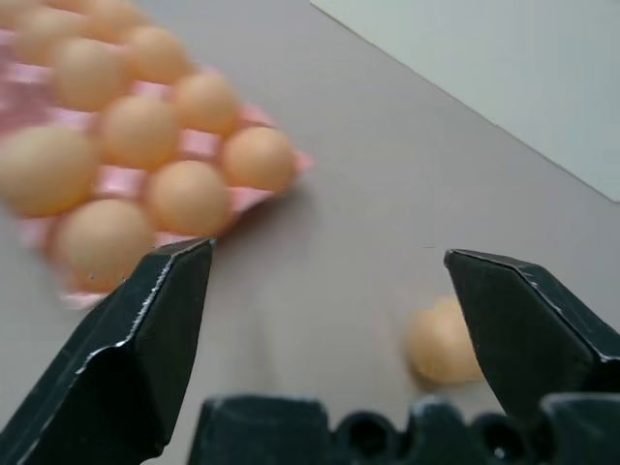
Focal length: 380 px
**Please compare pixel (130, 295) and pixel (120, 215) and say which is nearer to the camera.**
Pixel (130, 295)

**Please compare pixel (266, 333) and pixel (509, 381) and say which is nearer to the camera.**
Pixel (509, 381)

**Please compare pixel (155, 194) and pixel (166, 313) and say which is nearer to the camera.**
Pixel (166, 313)

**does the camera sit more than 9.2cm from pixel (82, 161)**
Yep

